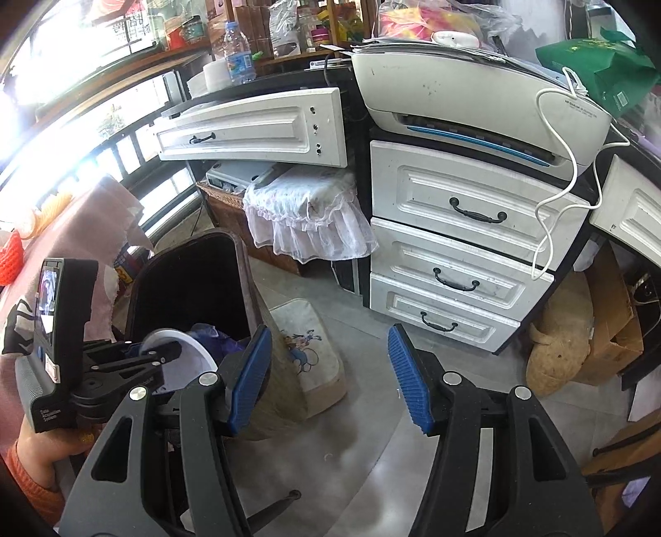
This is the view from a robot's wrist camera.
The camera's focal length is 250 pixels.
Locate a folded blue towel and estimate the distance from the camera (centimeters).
I can't tell, because I don't see any folded blue towel.
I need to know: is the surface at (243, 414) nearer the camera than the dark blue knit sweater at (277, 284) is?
I don't see the dark blue knit sweater anywhere in the frame.
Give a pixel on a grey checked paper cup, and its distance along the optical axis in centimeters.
This image doesn't seem to have a grey checked paper cup in it.
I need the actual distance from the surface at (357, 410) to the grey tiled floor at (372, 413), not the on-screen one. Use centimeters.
About 4.4 cm
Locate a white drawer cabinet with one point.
(450, 264)
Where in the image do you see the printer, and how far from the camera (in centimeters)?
(474, 103), 25.1 cm
